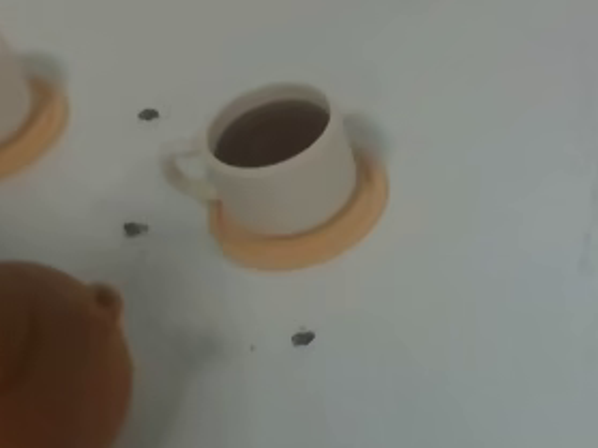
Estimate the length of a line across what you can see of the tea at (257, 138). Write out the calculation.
True size ≈ 4.7 cm
Endpoints: (215, 155), (327, 111)
Size in pixels = √((327 − 215)² + (155 − 111)²) = 120 px
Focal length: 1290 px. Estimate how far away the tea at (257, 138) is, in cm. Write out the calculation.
Depth = focal length × true size / size in pixels = 1290 × 4.7 / 120 = 50.5 cm
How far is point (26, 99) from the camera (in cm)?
58.4
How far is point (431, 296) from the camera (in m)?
0.478
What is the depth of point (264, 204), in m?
0.487
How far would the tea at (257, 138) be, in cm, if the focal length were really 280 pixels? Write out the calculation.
Depth = focal length × true size / size in pixels = 280 × 4.7 / 120 = 11.0 cm
